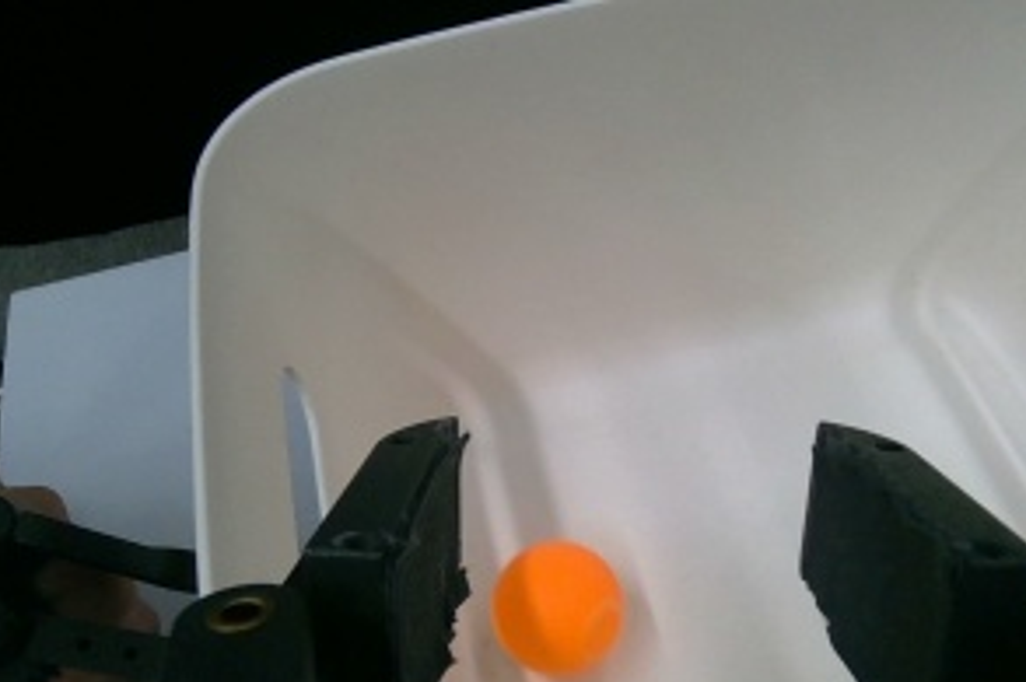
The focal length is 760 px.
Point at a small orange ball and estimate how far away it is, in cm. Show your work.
Position in the image: (555, 606)
Edge pixels: (558, 540), (558, 676)
Size in the image = 676 − 540 = 136 px
Physical size ≈ 4.1 cm
Depth = focal length × physical size ÷ size in the image = 760 × 4.1 ÷ 136 = 22.9 cm
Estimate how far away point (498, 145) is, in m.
0.205
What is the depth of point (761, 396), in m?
0.292
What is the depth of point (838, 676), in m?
0.243
